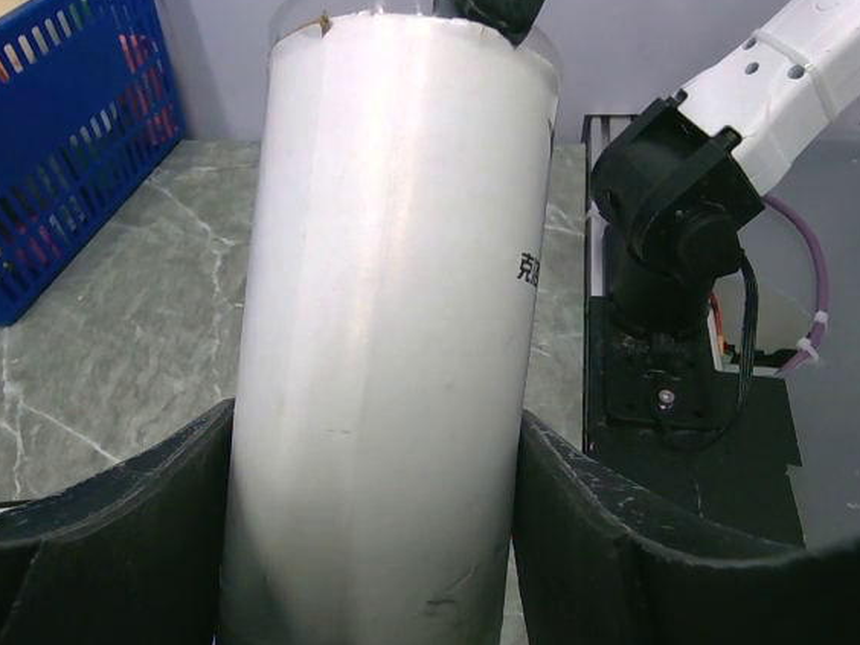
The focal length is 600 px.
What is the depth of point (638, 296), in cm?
39.5
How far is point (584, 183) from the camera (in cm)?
56.3
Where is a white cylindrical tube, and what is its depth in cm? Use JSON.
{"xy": [407, 153], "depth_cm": 10.1}
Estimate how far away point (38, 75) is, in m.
0.484
